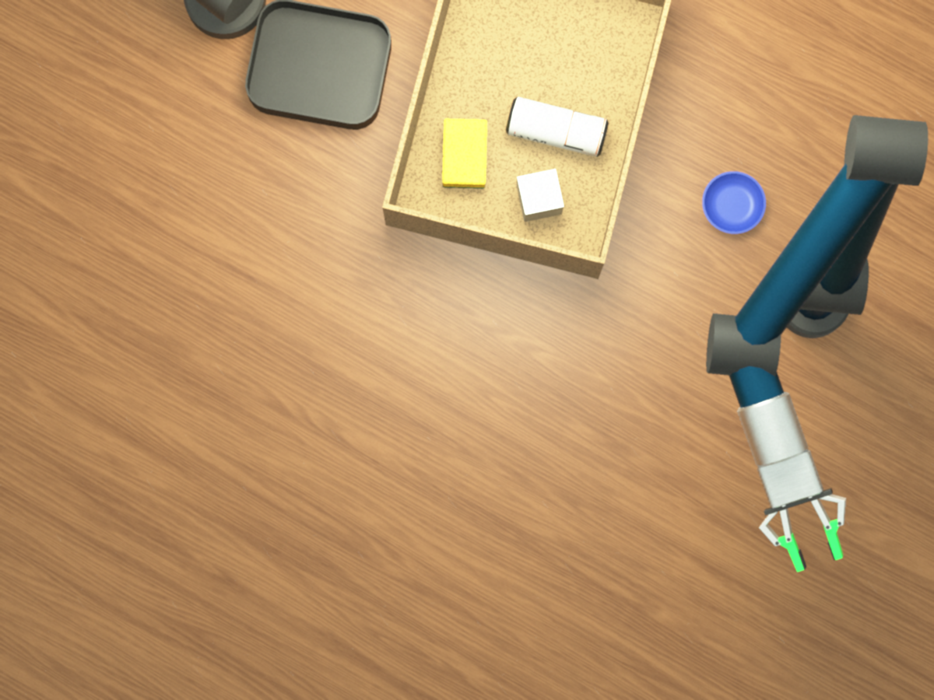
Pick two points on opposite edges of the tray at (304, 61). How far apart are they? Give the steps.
True span: about 18.9 cm
Edge pixels: (251, 52), (385, 76)
Apparent span = sqrt((385 - 251)^2 + (76 - 52)^2) = 136 px
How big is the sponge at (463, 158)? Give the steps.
True span: about 9.5 cm
Edge pixels: (463, 188), (465, 119)
Apparent span = sqrt((465 - 463)^2 + (188 - 119)^2) = 69 px
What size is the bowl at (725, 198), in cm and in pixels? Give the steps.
True span: about 8.6 cm
Edge pixels: (705, 188), (762, 216)
Apparent span = sqrt((762 - 705)^2 + (216 - 188)^2) = 64 px
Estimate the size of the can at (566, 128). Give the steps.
True span: about 13.1 cm
Edge pixels: (509, 115), (604, 138)
Apparent span = sqrt((604 - 509)^2 + (138 - 115)^2) = 98 px
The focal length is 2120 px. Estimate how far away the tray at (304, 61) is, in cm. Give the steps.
Distance = focal length * true span / apparent span = 2120 * 18.9 / 136 = 294.6 cm
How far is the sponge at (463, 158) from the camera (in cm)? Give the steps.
Distance = focal length * true span / apparent span = 2120 * 9.5 / 69 = 291.9 cm
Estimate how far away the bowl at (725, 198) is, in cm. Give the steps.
Distance = focal length * true span / apparent span = 2120 * 8.6 / 64 = 284.9 cm
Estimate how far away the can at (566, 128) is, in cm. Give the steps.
Distance = focal length * true span / apparent span = 2120 * 13.1 / 98 = 283.4 cm
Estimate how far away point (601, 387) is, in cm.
287.0
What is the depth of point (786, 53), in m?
2.934
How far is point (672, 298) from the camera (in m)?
2.887
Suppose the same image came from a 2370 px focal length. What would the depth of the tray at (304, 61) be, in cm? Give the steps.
Distance = focal length * true span / apparent span = 2370 * 18.9 / 136 = 329.4 cm
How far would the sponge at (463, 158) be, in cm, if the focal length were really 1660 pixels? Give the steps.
Distance = focal length * true span / apparent span = 1660 * 9.5 / 69 = 228.6 cm
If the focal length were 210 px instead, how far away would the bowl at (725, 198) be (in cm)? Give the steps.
Distance = focal length * true span / apparent span = 210 * 8.6 / 64 = 28.2 cm
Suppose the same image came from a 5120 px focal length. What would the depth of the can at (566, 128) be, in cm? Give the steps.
Distance = focal length * true span / apparent span = 5120 * 13.1 / 98 = 684.4 cm
